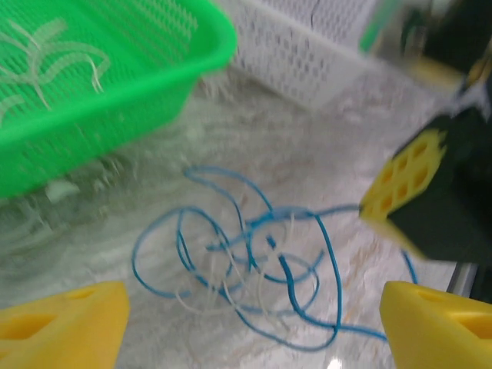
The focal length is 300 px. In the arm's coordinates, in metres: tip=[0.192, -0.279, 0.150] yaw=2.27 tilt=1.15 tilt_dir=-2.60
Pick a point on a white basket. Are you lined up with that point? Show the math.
White basket: at (308, 68)
Spot straight below the gripper: (187, 363)
Offset right in the image ≈ 0.087 m
Offset up in the image ≈ 0.282 m
Image right, in the arm's axes = (cos(yaw), sin(yaw)) = (cos(2.27), sin(2.27)) = (-0.644, 0.765)
Image up, in the arm's axes = (-sin(yaw), cos(yaw)) = (-0.765, -0.644)
Move = offset right × image right + offset up × image up = 0.087 × (-0.644, 0.765) + 0.282 × (-0.765, -0.644) = (-0.272, -0.115) m
Target = tip + move = (0.192, -0.279) + (-0.272, -0.115) = (-0.080, -0.394) m
Length of the move = √((-0.272)² + (-0.115)²) = 0.295 m
Lined up (within 0.02 m)? 0.295 ≥ 0.02, so no
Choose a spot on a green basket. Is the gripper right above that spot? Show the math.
Green basket: at (159, 44)
Spot straight below the gripper: (187, 363)
Offset right in the image ≈ -0.074 m
Offset up in the image ≈ 0.274 m
Image right, in the arm's axes = (cos(yaw), sin(yaw)) = (cos(2.27), sin(2.27)) = (-0.644, 0.765)
Image up, in the arm's axes = (-sin(yaw), cos(yaw)) = (-0.765, -0.644)
Move = offset right × image right + offset up × image up = -0.074 × (-0.644, 0.765) + 0.274 × (-0.765, -0.644) = (-0.162, -0.233) m
Target = tip + move = (0.192, -0.279) + (-0.162, -0.233) = (0.030, -0.512) m
Length of the move = √((-0.162)² + (-0.233)²) = 0.284 m
Lined up (within 0.02 m)? 0.284 ≥ 0.02, so no
